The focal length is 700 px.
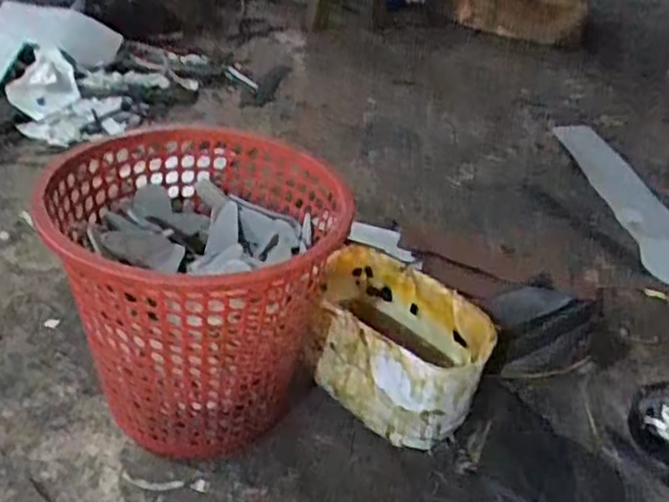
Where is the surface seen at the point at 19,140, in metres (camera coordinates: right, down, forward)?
(-0.514, -0.181, 1.160)

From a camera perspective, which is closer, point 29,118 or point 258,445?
point 258,445

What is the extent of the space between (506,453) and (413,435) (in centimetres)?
9.0

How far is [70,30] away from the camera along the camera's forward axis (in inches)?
56.19

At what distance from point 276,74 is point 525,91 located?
69.2cm

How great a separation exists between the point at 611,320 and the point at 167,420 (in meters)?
0.57

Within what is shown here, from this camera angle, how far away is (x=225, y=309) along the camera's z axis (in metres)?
0.53

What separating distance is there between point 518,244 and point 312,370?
1.659 feet

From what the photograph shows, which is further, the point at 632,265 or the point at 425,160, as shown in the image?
the point at 425,160

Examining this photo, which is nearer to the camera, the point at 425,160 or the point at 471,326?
the point at 471,326

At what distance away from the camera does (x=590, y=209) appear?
1.17 metres

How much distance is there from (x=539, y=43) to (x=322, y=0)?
4.111ft

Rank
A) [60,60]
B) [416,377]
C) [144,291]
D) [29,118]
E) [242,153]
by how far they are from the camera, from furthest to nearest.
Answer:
[60,60]
[29,118]
[242,153]
[416,377]
[144,291]

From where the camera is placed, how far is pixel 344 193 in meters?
0.63

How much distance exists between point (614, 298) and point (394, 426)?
40.6 centimetres

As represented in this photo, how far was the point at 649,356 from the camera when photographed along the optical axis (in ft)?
2.78

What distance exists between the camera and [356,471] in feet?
2.18

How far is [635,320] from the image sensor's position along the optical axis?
0.89m

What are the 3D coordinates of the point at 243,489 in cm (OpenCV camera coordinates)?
(-8.3, 21.7, 64.1)

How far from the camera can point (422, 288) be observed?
0.73 m

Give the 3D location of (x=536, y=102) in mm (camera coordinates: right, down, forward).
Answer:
(427, -314, 1474)

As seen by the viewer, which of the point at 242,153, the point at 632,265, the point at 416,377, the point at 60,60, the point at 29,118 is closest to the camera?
the point at 416,377

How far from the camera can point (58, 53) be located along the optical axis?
1372mm
